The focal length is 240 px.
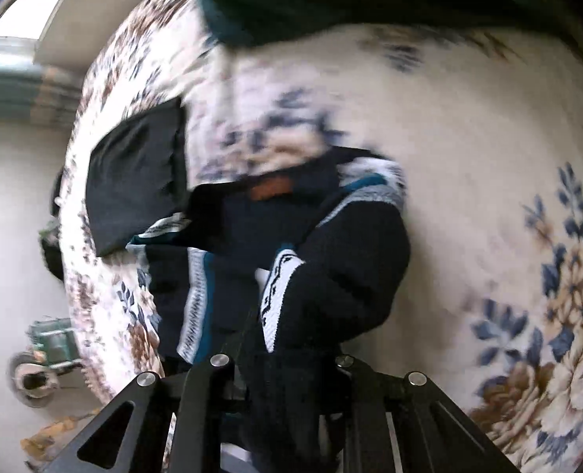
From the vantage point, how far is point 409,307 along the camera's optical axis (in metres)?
0.220

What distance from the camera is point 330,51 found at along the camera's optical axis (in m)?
0.247

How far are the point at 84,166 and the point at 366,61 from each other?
0.910m

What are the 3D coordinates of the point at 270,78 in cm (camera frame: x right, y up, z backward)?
(-2.6, 22.0, -28.1)

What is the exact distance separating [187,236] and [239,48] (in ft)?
1.066

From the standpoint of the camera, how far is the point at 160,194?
0.348 meters

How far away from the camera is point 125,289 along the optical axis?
0.427 meters

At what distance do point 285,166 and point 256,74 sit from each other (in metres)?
0.159

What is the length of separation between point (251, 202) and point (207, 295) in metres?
0.137

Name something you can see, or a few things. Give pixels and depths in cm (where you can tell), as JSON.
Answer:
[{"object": "sweater", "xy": [243, 267], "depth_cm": 29.1}, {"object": "pale floor", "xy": [2, 221]}]

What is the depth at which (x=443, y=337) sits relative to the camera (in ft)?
0.659

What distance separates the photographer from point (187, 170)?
34.7 cm

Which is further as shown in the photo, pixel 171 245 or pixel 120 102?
pixel 120 102

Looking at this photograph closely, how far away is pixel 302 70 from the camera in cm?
26.1

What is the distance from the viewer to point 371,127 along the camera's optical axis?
0.761 feet

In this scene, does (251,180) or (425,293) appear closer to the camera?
(425,293)

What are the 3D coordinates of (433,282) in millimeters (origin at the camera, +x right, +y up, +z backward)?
(144, -44, -210)

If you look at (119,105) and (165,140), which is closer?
(165,140)
